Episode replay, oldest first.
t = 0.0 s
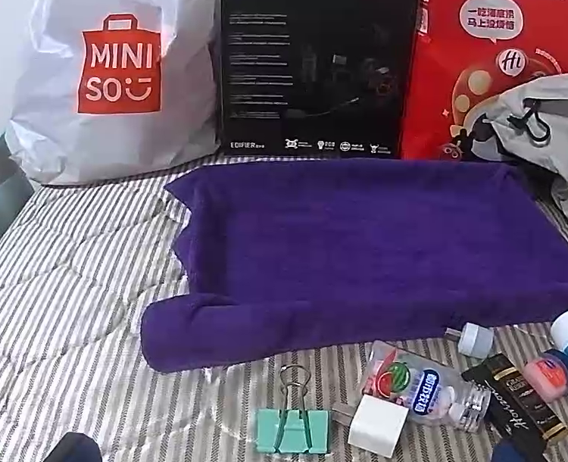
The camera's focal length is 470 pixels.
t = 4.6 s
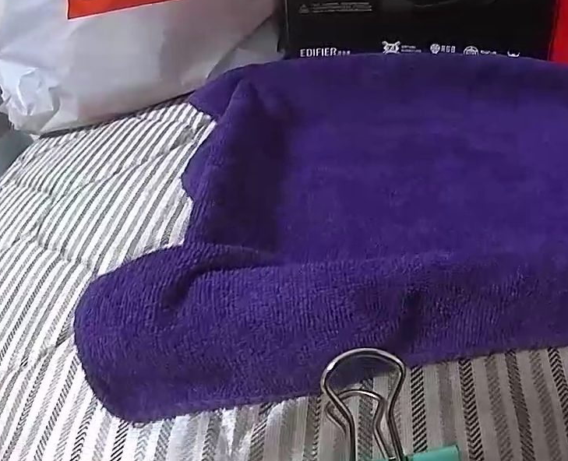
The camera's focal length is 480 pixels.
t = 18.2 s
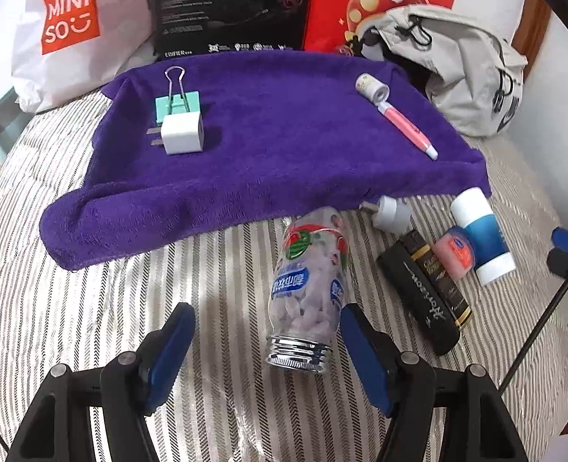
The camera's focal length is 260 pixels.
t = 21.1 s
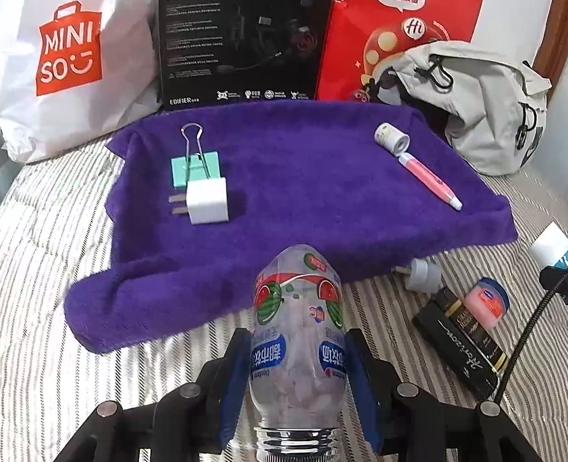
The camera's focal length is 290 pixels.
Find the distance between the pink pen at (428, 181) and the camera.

26.6 cm

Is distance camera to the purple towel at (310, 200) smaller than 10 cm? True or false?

False

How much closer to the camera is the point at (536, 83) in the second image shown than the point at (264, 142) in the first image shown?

26.8 cm

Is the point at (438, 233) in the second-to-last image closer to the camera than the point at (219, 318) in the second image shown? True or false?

False

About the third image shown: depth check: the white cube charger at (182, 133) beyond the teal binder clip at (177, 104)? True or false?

False

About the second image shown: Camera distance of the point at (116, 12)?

29.8 cm

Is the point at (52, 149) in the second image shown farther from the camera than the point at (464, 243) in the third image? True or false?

True

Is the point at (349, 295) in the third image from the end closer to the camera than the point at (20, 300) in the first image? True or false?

True

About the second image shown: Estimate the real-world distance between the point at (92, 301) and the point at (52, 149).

28.2 cm

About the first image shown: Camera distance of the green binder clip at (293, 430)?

25.1 cm

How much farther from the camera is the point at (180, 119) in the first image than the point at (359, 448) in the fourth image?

37.2 cm

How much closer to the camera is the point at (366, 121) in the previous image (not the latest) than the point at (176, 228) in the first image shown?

19.8 cm

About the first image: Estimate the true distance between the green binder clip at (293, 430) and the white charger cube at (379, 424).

5.0 cm

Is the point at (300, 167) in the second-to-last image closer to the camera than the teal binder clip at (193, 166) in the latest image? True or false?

True

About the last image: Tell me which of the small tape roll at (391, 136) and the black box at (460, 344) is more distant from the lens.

The small tape roll

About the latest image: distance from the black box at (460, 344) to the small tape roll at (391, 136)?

22.9 cm

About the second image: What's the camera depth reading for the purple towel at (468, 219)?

19.2 cm

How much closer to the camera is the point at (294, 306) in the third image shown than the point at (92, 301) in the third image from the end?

2.1 cm

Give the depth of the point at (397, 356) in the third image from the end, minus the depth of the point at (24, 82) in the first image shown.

-30.8 cm

